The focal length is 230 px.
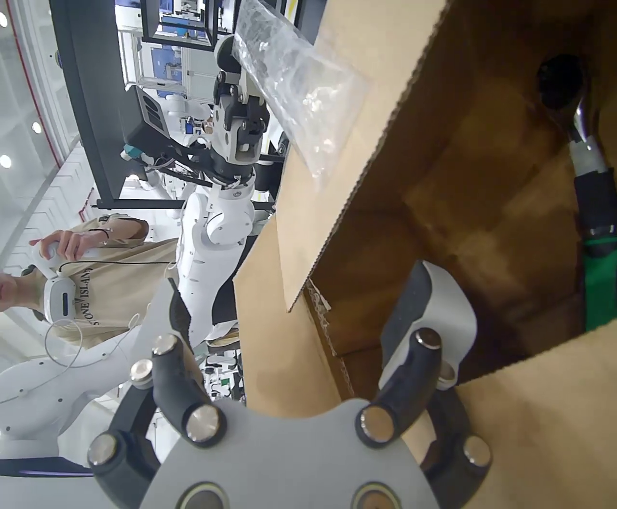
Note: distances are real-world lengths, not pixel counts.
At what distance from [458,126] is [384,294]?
150 millimetres

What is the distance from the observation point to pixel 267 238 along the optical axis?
0.231 metres

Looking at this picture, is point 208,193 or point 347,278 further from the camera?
point 208,193

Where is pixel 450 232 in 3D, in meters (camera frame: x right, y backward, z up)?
(0.133, -0.207, 0.016)

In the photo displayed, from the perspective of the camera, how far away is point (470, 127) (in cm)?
17.7

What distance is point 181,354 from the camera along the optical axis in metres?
0.075

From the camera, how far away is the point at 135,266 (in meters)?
0.716

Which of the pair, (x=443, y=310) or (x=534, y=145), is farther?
(x=534, y=145)

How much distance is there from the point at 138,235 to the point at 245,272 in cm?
75.0

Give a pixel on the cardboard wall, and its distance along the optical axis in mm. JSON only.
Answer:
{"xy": [285, 346], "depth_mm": 176}

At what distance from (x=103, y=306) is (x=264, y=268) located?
0.745 meters

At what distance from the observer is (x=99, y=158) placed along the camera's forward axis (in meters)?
0.450

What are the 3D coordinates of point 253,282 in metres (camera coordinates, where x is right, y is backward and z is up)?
(-0.052, -0.236, -0.033)

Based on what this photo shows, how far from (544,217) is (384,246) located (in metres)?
0.116

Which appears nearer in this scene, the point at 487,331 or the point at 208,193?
the point at 487,331

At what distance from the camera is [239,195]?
326 mm

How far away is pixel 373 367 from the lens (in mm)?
149

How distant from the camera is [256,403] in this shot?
0.650 feet
